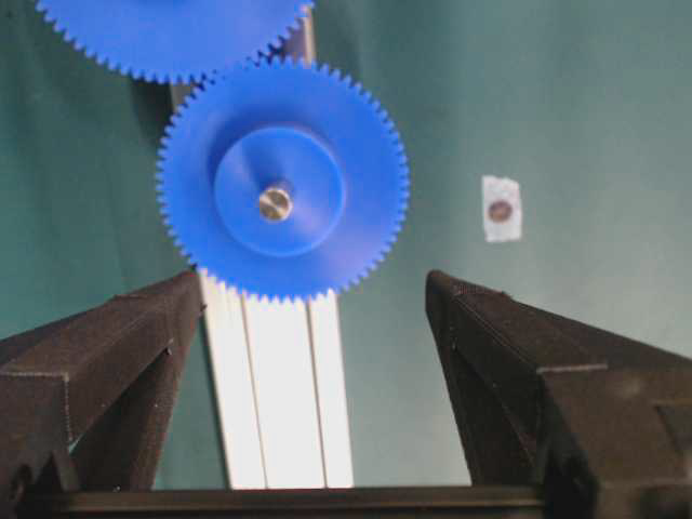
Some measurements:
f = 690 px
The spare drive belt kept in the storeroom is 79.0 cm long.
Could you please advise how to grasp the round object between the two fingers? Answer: Gently, by its outer edge
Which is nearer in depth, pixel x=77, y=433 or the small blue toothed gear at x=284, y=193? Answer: pixel x=77, y=433
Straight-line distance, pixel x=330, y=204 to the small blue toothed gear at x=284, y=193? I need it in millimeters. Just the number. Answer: 25
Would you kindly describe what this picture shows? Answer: Two blue toothed gears sit along a silver metal rail on a green surface, with dark gripper fingers at the lower edges.
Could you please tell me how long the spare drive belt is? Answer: The spare drive belt is 79.0 cm long.
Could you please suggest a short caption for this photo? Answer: Blue gears on a metal rail
